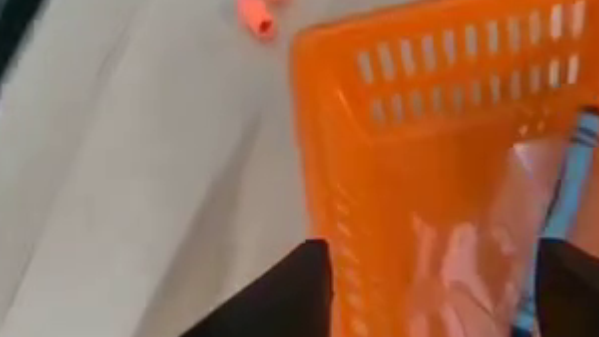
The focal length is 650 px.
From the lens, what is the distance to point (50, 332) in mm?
242

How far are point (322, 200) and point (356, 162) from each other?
0.047m

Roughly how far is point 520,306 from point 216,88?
0.477 feet

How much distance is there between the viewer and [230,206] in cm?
24.5

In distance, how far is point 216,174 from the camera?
25.2 cm

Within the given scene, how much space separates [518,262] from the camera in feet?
0.678

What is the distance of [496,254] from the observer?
21.0 centimetres

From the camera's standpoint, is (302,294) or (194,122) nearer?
(302,294)

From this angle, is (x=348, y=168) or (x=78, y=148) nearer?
(x=348, y=168)

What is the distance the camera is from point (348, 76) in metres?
0.209

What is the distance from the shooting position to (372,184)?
8.98 inches

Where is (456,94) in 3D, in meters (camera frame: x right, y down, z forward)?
(0.055, -0.026, 0.220)

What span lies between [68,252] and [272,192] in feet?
0.262

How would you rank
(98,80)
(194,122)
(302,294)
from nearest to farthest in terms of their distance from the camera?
(302,294) → (194,122) → (98,80)

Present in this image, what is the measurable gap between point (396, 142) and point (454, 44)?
0.152 ft

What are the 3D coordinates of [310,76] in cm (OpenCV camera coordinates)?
(0.4, -2.8, 19.7)

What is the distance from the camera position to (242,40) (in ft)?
0.903
